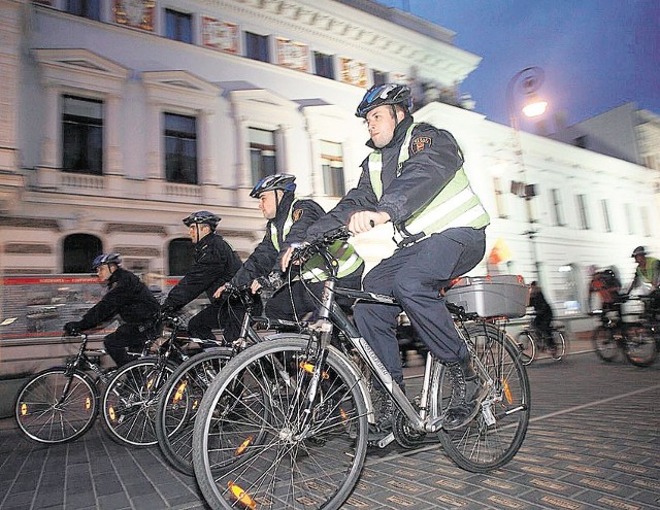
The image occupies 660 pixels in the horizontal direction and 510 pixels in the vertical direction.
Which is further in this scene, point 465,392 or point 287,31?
point 287,31

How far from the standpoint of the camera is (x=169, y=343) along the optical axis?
15.4 feet

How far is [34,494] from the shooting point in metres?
3.30

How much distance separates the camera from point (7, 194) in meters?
10.8

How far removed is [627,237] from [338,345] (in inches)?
1300

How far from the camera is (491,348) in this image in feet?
10.4

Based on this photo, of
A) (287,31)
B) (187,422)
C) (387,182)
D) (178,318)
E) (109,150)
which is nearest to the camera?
(387,182)

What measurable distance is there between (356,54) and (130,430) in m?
17.9

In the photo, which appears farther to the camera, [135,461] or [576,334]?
[576,334]

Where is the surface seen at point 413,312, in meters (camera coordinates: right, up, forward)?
(0.46, -0.32, 2.60)

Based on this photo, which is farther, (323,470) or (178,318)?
(178,318)

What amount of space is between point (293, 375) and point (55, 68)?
45.4 ft

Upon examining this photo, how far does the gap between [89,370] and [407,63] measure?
750 inches

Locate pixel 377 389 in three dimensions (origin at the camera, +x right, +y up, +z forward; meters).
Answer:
(0.27, -0.77, 2.71)

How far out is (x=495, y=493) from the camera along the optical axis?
8.69 feet

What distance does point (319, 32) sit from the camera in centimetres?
1812

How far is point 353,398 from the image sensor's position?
242 cm

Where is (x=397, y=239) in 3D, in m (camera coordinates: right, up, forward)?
(0.44, 0.10, 3.07)

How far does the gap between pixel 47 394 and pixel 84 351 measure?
549mm

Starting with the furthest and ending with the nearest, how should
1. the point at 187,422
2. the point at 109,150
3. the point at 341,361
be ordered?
the point at 109,150, the point at 187,422, the point at 341,361

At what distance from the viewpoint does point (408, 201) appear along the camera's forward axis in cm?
241

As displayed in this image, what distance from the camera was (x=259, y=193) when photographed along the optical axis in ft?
14.1

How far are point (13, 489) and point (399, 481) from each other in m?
2.78
